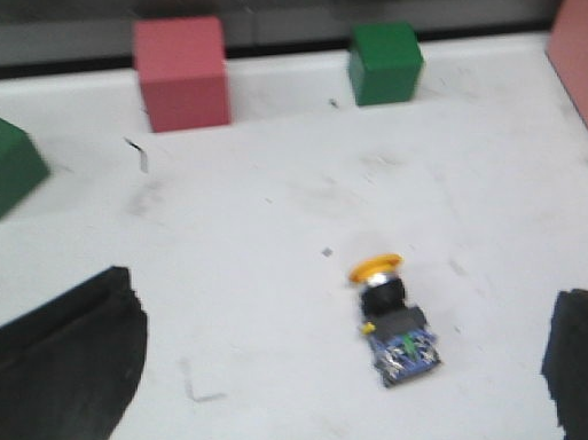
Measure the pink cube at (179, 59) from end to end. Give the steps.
True size ≈ 7.9 cm
Edge pixels: (175, 18), (186, 128)
Apparent size = √((186 − 175)² + (128 − 18)²) = 111 px
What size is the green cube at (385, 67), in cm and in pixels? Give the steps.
True size ≈ 6.1 cm
Edge pixels: (383, 24), (388, 102)
Apparent size = √((388 − 383)² + (102 − 24)²) = 78 px
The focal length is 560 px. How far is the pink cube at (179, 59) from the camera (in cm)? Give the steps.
Distance = focal length × true size ÷ apparent size = 560 × 7.9 ÷ 111 = 39.9 cm
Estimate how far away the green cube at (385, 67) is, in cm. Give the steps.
Distance = focal length × true size ÷ apparent size = 560 × 6.1 ÷ 78 = 43.8 cm
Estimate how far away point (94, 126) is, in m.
0.424
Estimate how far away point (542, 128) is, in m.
0.473
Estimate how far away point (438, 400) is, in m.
0.347
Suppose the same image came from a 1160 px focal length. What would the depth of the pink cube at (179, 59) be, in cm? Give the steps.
Distance = focal length × true size ÷ apparent size = 1160 × 7.9 ÷ 111 = 82.6 cm
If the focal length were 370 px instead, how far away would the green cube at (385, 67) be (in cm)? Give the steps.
Distance = focal length × true size ÷ apparent size = 370 × 6.1 ÷ 78 = 28.9 cm
